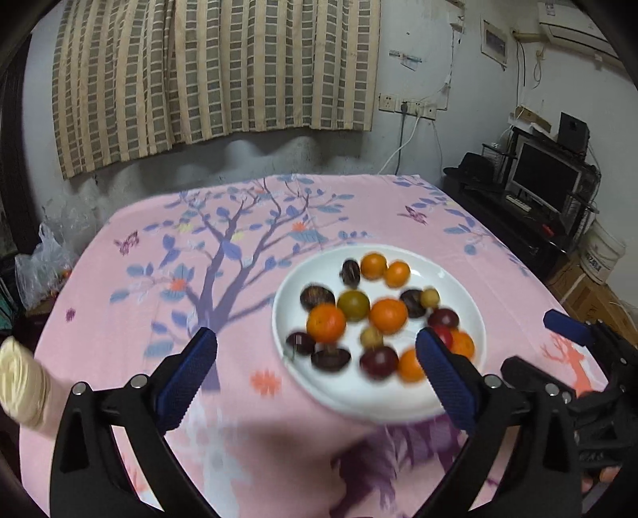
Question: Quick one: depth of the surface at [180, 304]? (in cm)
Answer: 29.5 cm

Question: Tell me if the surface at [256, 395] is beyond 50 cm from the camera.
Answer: no

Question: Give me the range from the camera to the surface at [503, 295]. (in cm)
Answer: 31.5 cm

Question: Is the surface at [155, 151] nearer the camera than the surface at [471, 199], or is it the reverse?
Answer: the surface at [155, 151]

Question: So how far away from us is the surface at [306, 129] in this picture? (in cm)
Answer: 93.9 cm

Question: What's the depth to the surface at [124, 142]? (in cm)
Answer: 61.3 cm

